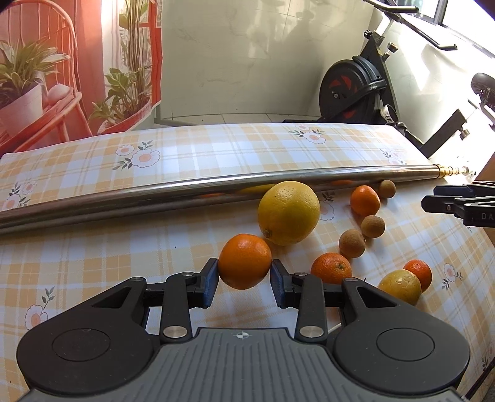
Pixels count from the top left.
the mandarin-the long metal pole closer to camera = mandarin
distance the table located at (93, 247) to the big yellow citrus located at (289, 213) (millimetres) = 184
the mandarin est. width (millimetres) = 32
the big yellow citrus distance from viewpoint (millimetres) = 188
